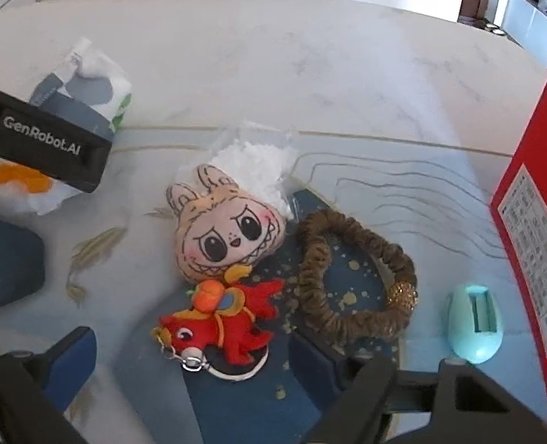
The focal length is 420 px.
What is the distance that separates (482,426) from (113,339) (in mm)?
155

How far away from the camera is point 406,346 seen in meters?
0.183

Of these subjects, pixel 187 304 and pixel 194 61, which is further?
pixel 194 61

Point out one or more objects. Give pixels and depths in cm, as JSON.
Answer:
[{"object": "red dragon keychain", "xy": [220, 320], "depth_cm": 16.8}, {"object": "brown scrunchie", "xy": [355, 280], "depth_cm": 20.4}, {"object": "blue patterned mat", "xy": [400, 168], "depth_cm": 26.4}]

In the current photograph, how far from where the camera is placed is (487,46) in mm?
437

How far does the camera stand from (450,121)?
31.0cm

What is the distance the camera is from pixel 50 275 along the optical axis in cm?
18.9

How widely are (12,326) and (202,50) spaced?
0.924ft

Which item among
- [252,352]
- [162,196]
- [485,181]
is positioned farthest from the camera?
[485,181]

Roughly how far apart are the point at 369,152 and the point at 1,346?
0.798ft

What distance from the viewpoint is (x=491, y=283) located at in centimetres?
21.1

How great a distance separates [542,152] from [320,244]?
13.3 cm

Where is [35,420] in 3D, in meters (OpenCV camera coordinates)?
(-0.039, 0.034, 0.057)

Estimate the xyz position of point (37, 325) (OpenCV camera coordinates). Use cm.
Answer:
(-10.9, 4.9, 17.0)

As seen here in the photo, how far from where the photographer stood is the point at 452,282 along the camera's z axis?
0.686 ft

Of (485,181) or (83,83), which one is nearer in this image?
(83,83)

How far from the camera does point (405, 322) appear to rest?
0.600 ft

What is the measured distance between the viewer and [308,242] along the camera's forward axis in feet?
0.663
